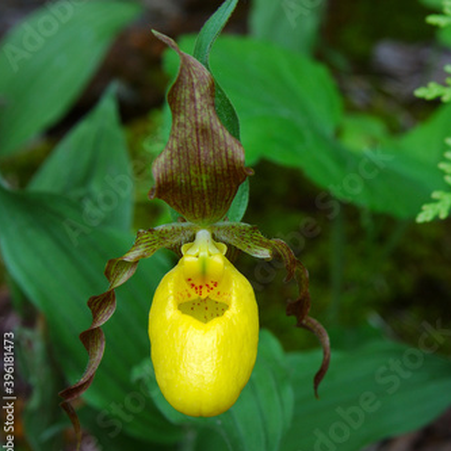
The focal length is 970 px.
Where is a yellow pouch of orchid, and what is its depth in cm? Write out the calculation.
Pixel: (203, 331)
Edge pixels: (201, 415), (206, 232)
Span in the image = √((206 - 201)² + (415 - 232)²) = 183 px
True span ≈ 4.2 cm
Depth = focal length × true span / span in the image = 970 × 4.2 / 183 = 22.3 cm
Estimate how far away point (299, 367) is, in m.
0.295
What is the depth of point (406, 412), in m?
0.306
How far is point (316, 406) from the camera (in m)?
0.294
